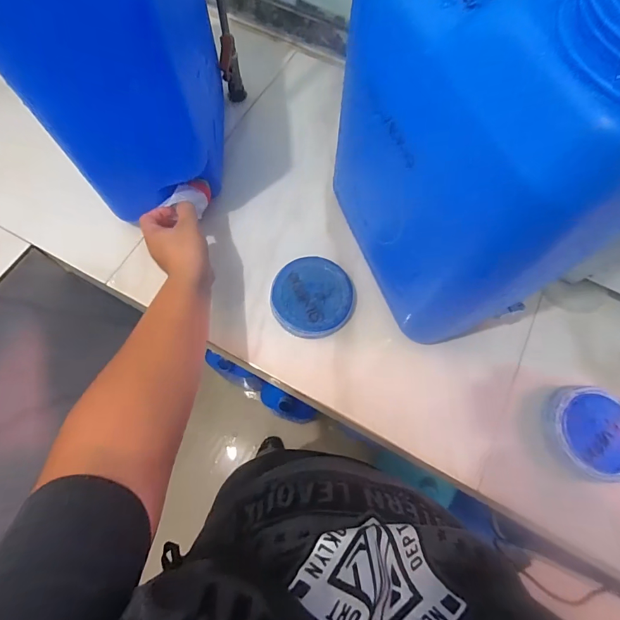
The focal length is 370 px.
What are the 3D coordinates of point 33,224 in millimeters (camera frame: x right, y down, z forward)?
(-748, -232, 997)

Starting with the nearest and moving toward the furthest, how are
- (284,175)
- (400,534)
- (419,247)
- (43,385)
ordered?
(400,534), (419,247), (284,175), (43,385)

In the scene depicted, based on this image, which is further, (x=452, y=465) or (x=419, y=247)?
(x=452, y=465)

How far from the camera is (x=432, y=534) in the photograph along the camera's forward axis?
12.65 inches

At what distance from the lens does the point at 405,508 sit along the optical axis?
368 mm

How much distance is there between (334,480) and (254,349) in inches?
8.51

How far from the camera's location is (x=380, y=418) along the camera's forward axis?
1.692 feet

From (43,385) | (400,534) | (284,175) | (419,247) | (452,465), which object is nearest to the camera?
(400,534)

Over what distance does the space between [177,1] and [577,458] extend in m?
0.71

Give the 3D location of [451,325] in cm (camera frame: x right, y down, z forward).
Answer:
(18.4, 2.0, 48.0)

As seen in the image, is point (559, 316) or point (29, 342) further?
point (29, 342)

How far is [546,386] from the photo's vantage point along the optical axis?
1.669ft

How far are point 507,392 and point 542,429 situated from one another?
0.194 feet

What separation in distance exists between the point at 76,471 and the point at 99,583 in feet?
0.29

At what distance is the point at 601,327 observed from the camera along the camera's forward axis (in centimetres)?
54.5

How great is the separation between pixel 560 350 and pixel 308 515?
0.44 metres

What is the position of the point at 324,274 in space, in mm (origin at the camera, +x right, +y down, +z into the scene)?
(22, -54, 551)

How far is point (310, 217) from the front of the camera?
0.61 metres

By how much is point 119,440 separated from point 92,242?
101.4 cm

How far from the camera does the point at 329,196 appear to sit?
62.2 centimetres

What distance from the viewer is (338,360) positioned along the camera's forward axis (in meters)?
0.53

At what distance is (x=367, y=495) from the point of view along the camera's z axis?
37.1 cm

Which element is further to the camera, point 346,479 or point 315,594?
point 346,479
